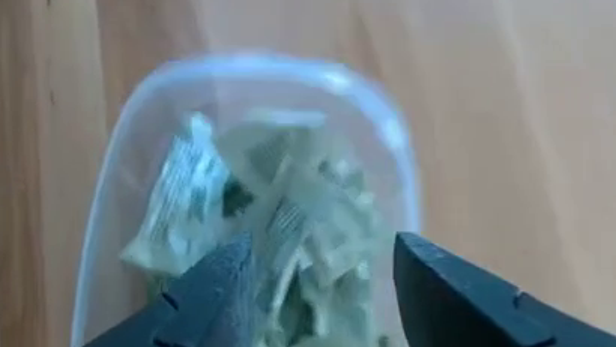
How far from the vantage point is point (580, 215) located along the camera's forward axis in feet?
0.698

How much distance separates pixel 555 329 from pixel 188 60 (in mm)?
168

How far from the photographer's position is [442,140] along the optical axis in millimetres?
209

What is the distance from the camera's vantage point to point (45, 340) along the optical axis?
0.167 m

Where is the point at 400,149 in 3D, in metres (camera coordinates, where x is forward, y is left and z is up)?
(0.204, -0.038, 0.010)

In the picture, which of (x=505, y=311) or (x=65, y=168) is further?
(x=65, y=168)

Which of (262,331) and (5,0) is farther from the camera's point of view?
(5,0)

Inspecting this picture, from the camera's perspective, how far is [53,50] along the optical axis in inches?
7.43

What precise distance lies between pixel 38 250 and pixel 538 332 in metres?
0.167

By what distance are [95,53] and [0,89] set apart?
38 mm

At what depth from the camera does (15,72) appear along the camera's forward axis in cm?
18.4

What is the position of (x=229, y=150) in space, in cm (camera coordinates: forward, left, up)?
(16.0, 2.6, 0.7)

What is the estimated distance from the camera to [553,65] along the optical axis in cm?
22.6

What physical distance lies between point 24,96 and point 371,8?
0.149m

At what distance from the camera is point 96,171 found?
18.2cm

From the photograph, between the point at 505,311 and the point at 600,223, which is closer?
the point at 505,311

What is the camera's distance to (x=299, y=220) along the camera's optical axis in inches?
6.03

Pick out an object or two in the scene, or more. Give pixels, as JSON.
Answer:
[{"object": "bowl", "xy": [253, 98]}]
